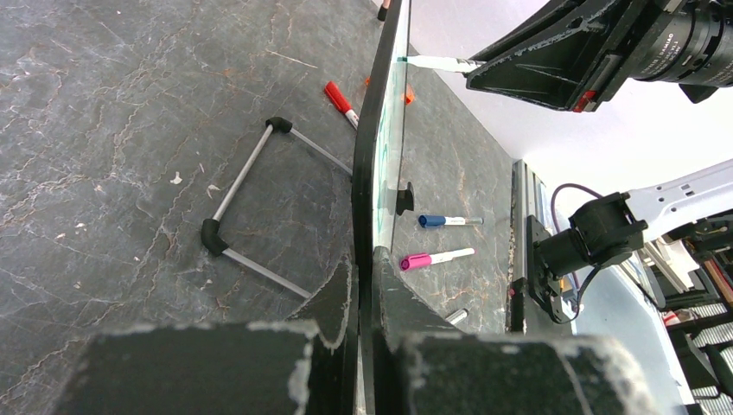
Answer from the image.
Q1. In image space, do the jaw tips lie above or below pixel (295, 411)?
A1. The jaw tips appear above pixel (295, 411) in the image.

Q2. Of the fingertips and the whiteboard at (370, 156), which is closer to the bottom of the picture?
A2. The fingertips are closer to the bottom edge than the whiteboard at (370, 156).

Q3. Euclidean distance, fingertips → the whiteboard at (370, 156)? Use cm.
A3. Around 5.4 centimetres, I'd say.

